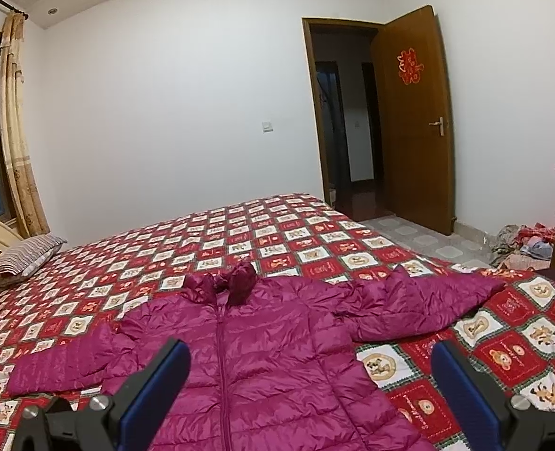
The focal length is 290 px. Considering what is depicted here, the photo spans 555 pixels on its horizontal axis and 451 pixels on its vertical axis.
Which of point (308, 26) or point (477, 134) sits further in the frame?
point (308, 26)

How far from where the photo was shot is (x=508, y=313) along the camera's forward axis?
0.331 metres

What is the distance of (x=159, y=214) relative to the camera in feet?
7.019

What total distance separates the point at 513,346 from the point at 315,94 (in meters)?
2.354

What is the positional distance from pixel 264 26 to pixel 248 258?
2.128 meters

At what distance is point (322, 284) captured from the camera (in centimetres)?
52.2

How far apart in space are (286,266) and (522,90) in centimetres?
172.9

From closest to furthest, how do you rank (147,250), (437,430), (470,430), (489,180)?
1. (470,430)
2. (437,430)
3. (147,250)
4. (489,180)

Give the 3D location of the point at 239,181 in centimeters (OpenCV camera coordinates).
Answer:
(-30.2, -34.8, 226.9)

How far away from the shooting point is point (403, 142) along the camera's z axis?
2.390 metres

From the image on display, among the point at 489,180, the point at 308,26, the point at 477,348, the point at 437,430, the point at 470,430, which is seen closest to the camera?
the point at 470,430

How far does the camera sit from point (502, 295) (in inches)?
14.51

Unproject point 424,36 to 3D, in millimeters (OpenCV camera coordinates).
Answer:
(1070, -1529, 1700)

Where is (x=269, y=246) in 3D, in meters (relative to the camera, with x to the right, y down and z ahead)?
(-0.024, 0.058, 0.822)

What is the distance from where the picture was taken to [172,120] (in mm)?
2018

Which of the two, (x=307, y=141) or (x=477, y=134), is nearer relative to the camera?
(x=477, y=134)

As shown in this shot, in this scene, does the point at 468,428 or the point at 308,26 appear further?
the point at 308,26

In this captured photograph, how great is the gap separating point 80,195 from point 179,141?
0.911 m

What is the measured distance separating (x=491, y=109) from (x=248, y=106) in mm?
1760

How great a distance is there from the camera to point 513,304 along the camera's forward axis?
34.3cm

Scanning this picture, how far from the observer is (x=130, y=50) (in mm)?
1766

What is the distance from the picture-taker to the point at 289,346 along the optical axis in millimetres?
373

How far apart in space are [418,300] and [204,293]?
1.271ft
